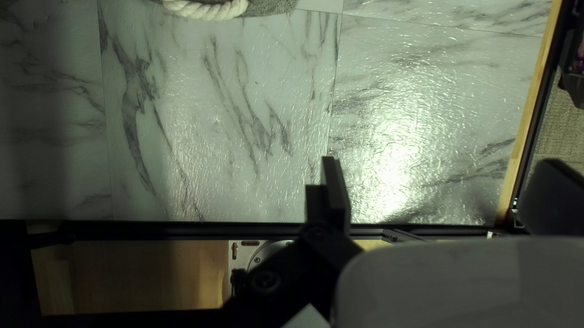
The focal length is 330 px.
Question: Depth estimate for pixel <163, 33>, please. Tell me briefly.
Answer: Approximately 42.0 centimeters.

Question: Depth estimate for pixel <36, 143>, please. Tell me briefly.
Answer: Approximately 43.9 centimeters.

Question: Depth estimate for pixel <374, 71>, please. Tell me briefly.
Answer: Approximately 47.3 centimeters.

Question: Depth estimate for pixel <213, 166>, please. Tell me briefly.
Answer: Approximately 48.1 centimeters.

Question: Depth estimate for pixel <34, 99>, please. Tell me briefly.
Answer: Approximately 42.3 centimeters.

